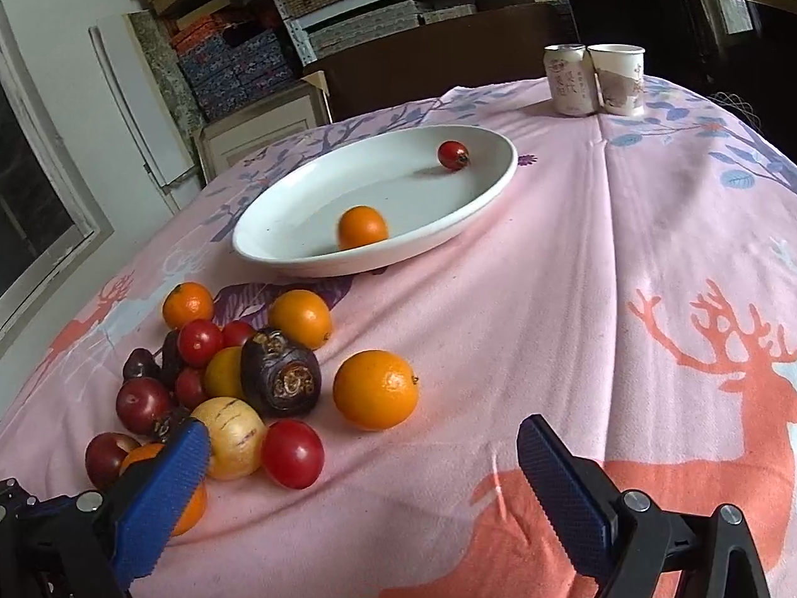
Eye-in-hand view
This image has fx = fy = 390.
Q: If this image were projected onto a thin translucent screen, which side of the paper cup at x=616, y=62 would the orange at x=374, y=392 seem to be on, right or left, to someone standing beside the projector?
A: left
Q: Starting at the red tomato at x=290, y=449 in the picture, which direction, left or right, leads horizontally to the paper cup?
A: right
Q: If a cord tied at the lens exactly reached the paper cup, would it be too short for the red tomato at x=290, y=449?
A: no
